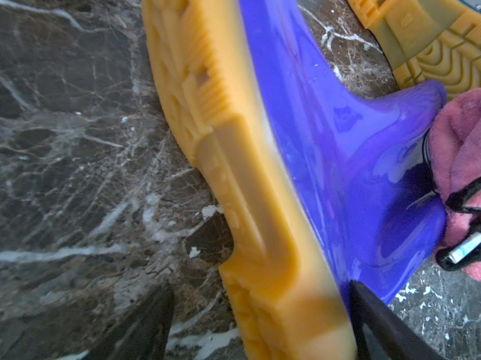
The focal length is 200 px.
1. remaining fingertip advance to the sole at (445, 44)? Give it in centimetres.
17.9 cm from the fingertips.
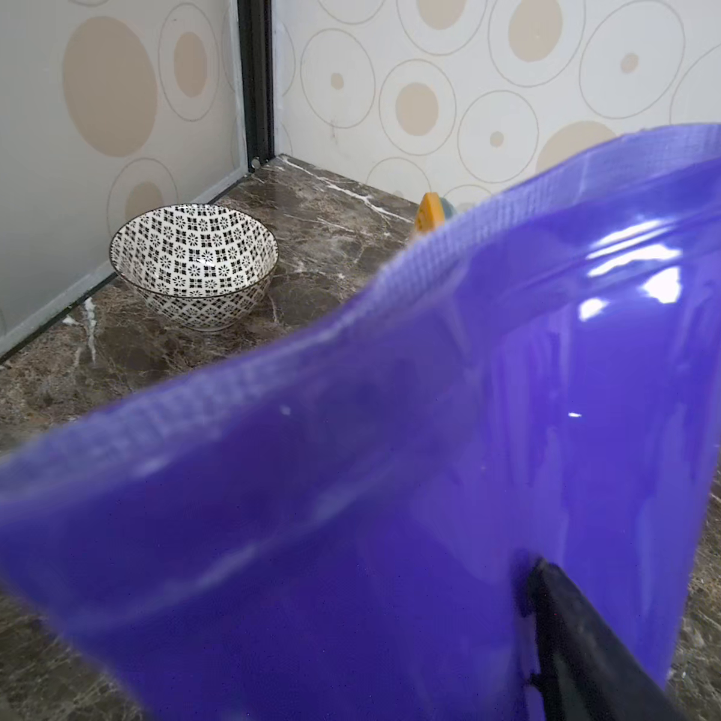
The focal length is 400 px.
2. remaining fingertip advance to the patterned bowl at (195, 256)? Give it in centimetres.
29.6 cm from the fingertips.
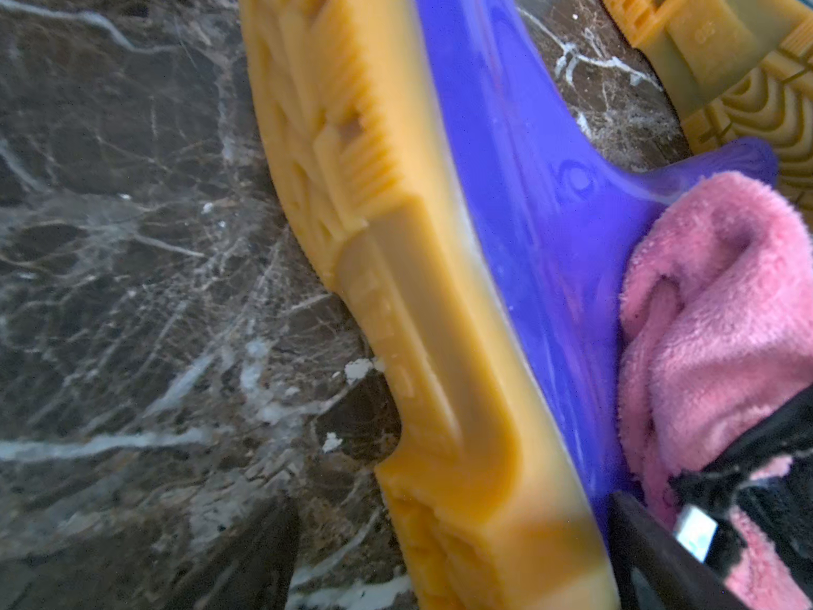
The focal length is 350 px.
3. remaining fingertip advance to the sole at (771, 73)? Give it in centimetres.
17.9 cm from the fingertips.
